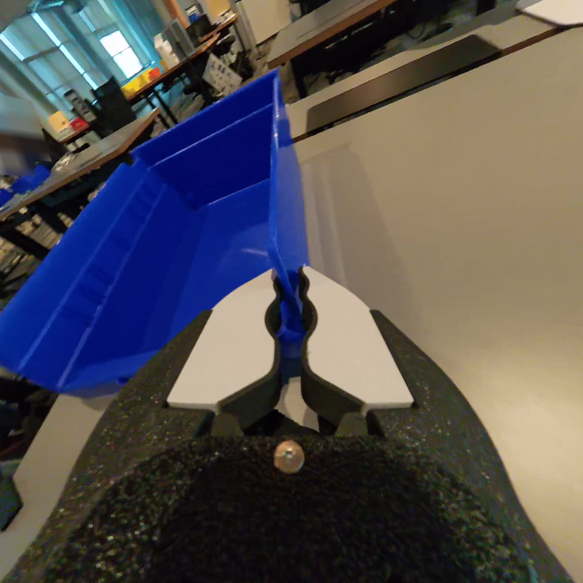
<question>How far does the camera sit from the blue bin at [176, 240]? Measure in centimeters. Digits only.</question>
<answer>33.5</answer>
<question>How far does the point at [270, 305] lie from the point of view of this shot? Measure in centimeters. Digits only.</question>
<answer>9.9</answer>
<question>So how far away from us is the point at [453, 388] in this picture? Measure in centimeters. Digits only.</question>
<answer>6.8</answer>
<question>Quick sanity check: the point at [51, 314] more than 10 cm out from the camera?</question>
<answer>yes</answer>
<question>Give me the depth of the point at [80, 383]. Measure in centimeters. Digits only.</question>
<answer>18.0</answer>
